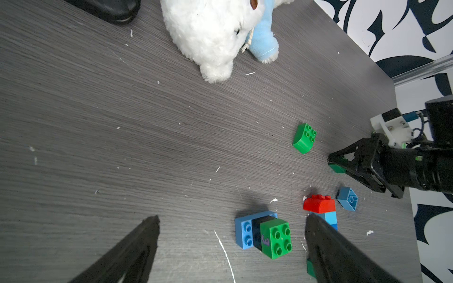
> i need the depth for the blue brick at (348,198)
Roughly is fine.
around 33 cm
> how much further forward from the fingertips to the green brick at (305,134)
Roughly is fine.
around 21 cm
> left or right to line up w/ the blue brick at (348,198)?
right
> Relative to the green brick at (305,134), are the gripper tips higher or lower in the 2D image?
lower
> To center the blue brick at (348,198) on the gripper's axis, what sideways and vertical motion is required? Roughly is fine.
right 25 cm; down 17 cm
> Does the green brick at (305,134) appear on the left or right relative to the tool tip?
right
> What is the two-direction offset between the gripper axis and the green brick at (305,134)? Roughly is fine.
right 14 cm; down 4 cm
